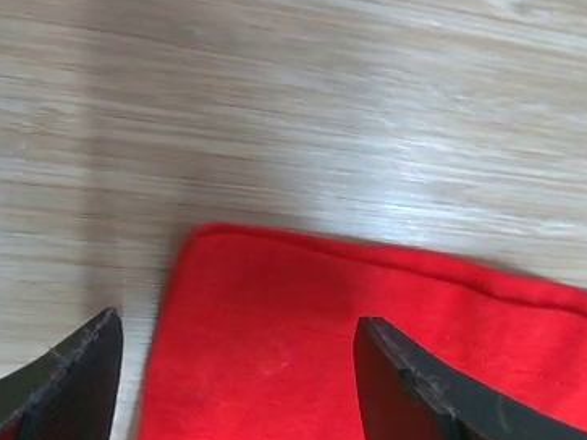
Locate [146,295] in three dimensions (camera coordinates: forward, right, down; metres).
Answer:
(0.149, -0.035, 0.018)

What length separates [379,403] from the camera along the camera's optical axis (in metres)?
0.117

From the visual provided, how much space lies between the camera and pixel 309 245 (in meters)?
0.154

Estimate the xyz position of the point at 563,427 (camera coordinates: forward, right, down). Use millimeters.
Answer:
(80, 34, 26)

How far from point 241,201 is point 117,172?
0.029m

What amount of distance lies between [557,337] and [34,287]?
0.139 metres

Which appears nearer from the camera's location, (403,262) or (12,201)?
(12,201)

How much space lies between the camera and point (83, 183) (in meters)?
0.137

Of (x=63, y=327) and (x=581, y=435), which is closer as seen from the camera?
(x=581, y=435)

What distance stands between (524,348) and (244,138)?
100 mm

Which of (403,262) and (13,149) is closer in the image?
(13,149)

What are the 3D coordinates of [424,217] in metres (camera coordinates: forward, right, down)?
(0.159, 0.032, -0.001)

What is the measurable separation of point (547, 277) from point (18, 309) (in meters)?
0.136

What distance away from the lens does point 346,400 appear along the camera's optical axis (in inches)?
6.79

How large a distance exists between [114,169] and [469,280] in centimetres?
9.4

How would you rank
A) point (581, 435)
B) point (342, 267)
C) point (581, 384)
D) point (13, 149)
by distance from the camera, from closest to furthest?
point (581, 435)
point (13, 149)
point (342, 267)
point (581, 384)

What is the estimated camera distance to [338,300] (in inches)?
6.33

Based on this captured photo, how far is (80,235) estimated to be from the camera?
0.461 feet

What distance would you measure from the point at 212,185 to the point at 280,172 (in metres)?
0.016

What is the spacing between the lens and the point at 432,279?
0.540 ft

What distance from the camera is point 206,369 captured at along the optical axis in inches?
6.26

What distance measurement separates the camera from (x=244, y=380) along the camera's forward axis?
0.534 feet

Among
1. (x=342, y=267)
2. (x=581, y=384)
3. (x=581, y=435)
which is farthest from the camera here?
(x=581, y=384)
